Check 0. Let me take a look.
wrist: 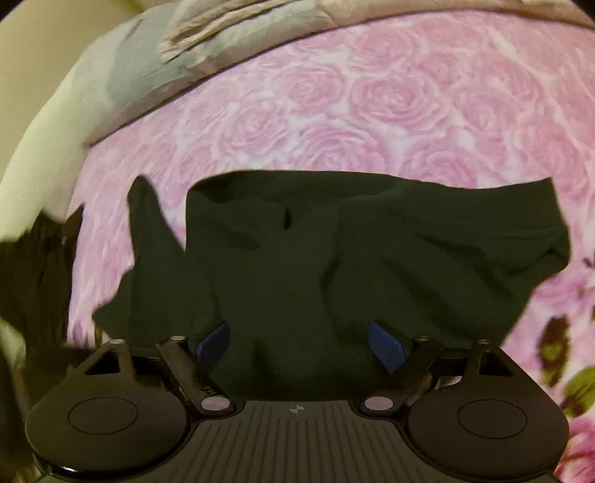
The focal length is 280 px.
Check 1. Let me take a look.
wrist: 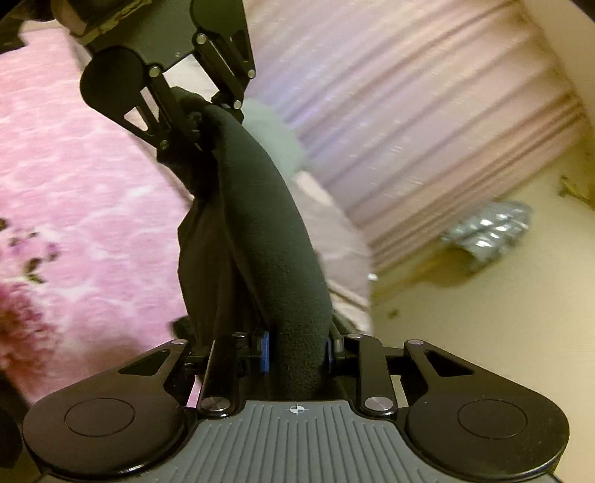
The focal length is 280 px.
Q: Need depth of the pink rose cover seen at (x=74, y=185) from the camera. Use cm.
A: 56.5cm or so.
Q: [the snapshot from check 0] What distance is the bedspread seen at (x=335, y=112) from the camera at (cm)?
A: 31.0cm from the camera.
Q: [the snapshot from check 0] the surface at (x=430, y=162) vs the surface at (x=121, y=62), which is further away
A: The surface at (x=121, y=62) is farther.
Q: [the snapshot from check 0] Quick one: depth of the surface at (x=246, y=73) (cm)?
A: That's 41.4cm.
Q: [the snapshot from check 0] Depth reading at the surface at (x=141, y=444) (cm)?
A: Somewhere near 4.0cm.
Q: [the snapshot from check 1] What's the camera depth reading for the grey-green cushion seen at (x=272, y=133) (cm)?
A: 87.0cm, roughly.
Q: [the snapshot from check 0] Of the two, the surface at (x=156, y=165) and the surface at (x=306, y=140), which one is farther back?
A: the surface at (x=156, y=165)
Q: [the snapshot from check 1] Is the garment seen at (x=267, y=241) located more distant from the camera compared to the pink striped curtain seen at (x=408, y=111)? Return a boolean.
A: False
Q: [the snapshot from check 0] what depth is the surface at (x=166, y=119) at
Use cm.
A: 47.5cm, roughly.
